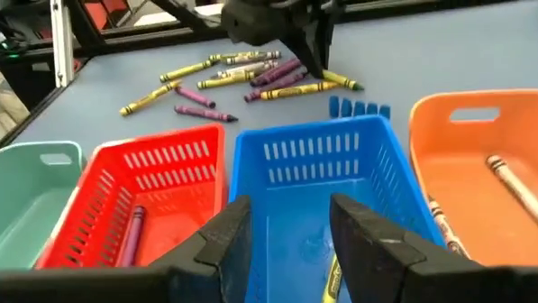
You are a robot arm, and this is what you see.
The lateral move that lines the hand up with the purple crayon at [184, 91] is 12 cm left.
The forward offset of the blue tray at [304, 161] from the gripper's fingertips along the approach axis is 13 cm.
The side offset from the fingertips to the yellow crayon at [164, 89] works out to 15 cm left.
Relative to the gripper's fingertips, the orange tray at [504, 238] is positioned 15 cm right, 6 cm down and 7 cm forward.
In the gripper's forward direction, the gap from the tips to the yellow crayon at [164, 89] measures 31 cm.
To grasp the blue tray at [304, 161], the jaws have to slide right.
